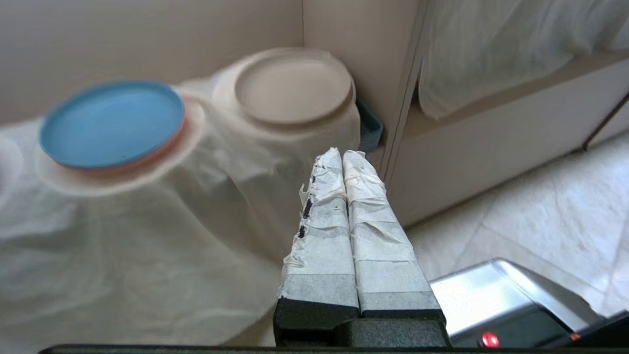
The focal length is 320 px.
Distance to the point at (501, 243) exceeds distance to the point at (91, 302) by how much?
(A) 91.4 centimetres (B) 48.0 centimetres
=> (B) 48.0 centimetres
Distance to the point at (420, 173) exceeds distance to the point at (232, 122) by how much?
(A) 67.1 centimetres (B) 19.5 centimetres (C) 124.6 centimetres (D) 36.2 centimetres
=> (B) 19.5 centimetres
Distance to the point at (507, 28) exceeds distance to the point at (79, 204) by how much?
(A) 45.6 centimetres (B) 22.7 centimetres
=> (B) 22.7 centimetres
How far does the camera sit from the point at (100, 29)?
(A) 29.5 centimetres (B) 104.4 centimetres (C) 15.7 centimetres (D) 55.5 centimetres
=> (D) 55.5 centimetres
